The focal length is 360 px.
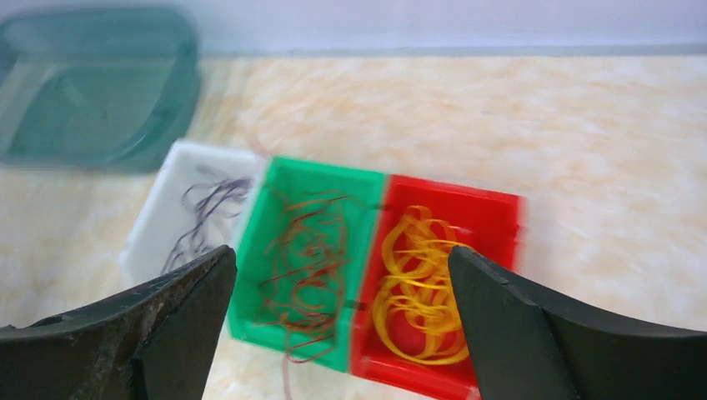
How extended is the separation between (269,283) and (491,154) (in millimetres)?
285

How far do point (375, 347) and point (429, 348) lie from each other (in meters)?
0.048

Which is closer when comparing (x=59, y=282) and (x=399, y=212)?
(x=399, y=212)

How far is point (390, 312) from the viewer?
344 millimetres

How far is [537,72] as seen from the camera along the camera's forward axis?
1.473ft

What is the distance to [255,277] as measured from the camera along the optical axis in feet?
1.140

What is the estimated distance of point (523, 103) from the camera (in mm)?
433

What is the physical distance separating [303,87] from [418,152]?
19.2cm

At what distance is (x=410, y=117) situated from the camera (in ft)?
1.483

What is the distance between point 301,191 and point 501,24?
33.4 centimetres

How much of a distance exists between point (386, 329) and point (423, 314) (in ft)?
0.123

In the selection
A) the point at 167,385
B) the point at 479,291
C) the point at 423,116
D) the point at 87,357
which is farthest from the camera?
the point at 423,116

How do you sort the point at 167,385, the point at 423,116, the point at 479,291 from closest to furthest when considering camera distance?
1. the point at 167,385
2. the point at 479,291
3. the point at 423,116

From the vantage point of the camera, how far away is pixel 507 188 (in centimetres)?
39.4

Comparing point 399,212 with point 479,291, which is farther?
point 399,212

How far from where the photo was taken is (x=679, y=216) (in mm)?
354

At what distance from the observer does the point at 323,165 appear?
353mm

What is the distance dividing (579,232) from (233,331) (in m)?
0.357

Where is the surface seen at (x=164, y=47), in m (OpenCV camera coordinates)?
(-0.287, -0.236, 0.541)

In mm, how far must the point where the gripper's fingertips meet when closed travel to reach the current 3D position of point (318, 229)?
259

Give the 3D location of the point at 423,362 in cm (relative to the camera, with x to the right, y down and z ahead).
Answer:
(6.1, 13.8, 31.0)

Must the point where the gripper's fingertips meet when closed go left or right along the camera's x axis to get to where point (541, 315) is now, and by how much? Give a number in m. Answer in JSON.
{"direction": "right", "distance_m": 0.045}

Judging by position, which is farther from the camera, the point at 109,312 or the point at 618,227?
the point at 618,227

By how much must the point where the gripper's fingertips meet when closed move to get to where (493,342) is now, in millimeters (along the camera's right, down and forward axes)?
(45, 20, -44)

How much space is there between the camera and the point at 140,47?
55.3 cm

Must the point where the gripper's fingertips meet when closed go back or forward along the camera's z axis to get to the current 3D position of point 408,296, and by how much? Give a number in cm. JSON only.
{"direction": "forward", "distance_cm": 19.5}

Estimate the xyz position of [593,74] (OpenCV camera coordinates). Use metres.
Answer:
(0.292, -0.156, 0.434)
